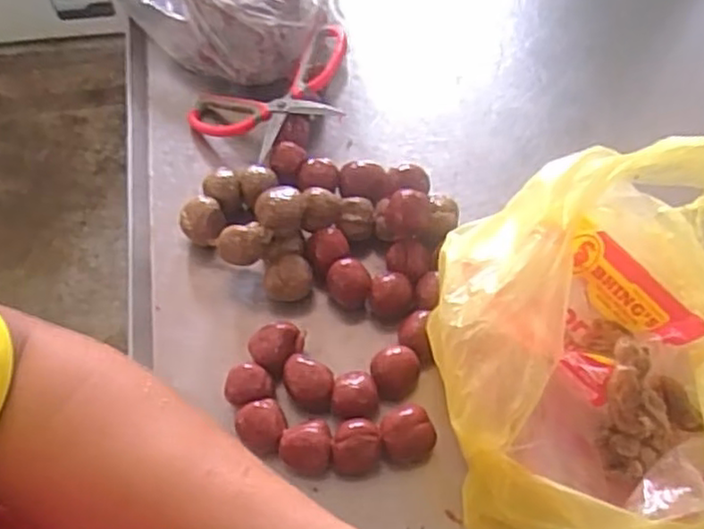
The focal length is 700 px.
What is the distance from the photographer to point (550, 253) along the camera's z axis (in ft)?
1.327

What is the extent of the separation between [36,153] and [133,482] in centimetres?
146.4

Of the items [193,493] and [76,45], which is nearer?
[193,493]

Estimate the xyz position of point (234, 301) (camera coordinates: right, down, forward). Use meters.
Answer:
(-0.092, 0.030, 0.548)

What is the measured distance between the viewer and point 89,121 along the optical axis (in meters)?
1.662

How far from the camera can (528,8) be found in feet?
2.346

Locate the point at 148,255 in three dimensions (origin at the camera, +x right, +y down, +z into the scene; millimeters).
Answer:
(-162, -7, 564)

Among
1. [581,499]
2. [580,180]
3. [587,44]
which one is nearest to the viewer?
[581,499]

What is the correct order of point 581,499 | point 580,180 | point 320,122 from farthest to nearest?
point 320,122 → point 580,180 → point 581,499

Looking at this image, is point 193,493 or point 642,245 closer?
point 193,493

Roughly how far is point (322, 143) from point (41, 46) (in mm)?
1362

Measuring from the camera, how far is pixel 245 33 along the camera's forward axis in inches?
24.46

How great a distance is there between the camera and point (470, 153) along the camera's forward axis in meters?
0.617

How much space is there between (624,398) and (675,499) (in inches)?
2.34

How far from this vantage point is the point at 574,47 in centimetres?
68.2

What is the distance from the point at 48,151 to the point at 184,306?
120.0cm

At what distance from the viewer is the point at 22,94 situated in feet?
5.529

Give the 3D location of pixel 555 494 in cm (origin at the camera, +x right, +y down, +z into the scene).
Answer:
(11.0, 12.4, 36.3)

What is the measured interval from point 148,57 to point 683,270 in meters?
0.509

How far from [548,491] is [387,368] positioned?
0.157 m

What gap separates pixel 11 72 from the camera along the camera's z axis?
1685 mm

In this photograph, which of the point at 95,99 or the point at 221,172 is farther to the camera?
the point at 95,99

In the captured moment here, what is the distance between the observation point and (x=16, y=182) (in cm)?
151.9
